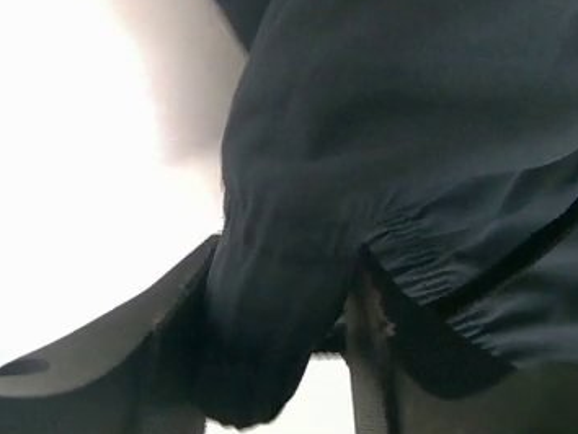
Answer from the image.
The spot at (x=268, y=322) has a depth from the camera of 5 inches.
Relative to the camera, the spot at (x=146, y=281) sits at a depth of 8 inches.
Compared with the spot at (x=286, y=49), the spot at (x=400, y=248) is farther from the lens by 2 inches.
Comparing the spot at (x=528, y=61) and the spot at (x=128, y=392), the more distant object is the spot at (x=528, y=61).
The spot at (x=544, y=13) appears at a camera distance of 5 inches.
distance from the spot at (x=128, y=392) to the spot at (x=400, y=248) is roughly 4 inches
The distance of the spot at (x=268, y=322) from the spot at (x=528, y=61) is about 3 inches.
